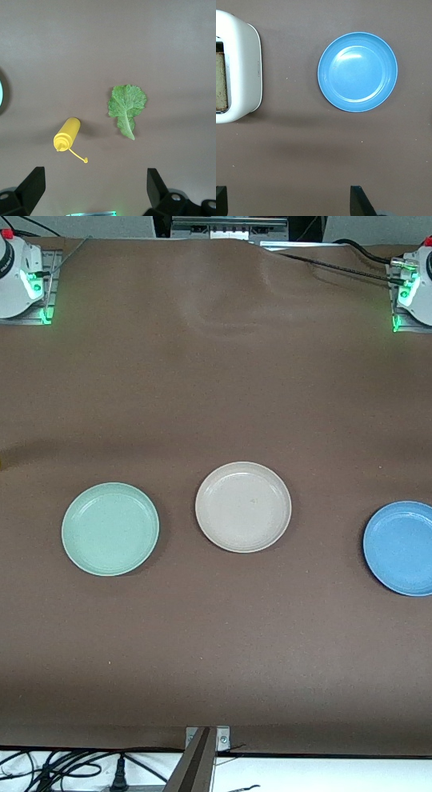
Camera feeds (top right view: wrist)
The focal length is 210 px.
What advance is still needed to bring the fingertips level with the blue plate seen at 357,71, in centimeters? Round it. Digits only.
39

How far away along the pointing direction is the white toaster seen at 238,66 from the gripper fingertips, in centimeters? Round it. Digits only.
25

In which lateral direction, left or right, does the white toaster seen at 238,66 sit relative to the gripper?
left

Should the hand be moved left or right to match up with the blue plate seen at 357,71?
right

